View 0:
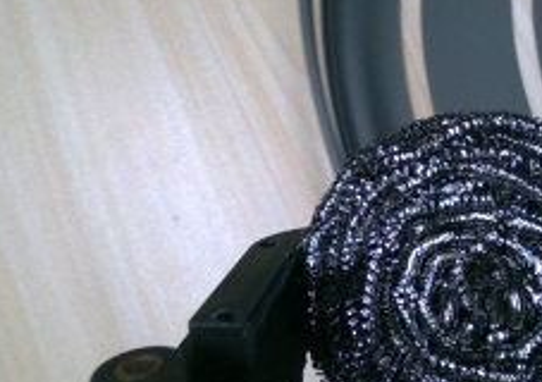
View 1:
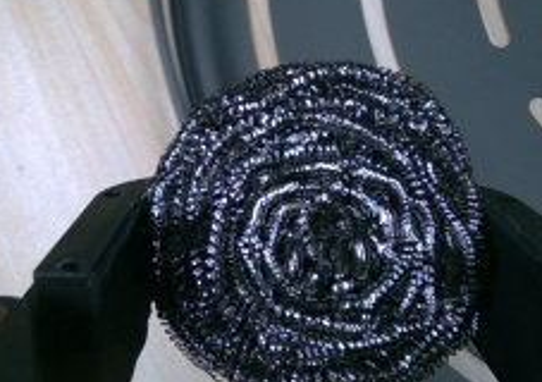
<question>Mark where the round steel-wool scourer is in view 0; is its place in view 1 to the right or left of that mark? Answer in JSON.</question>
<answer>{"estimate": "left"}</answer>
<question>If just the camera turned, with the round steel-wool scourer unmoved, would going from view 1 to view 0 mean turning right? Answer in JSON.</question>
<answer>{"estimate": "no"}</answer>
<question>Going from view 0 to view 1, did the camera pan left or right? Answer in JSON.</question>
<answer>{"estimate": "right"}</answer>
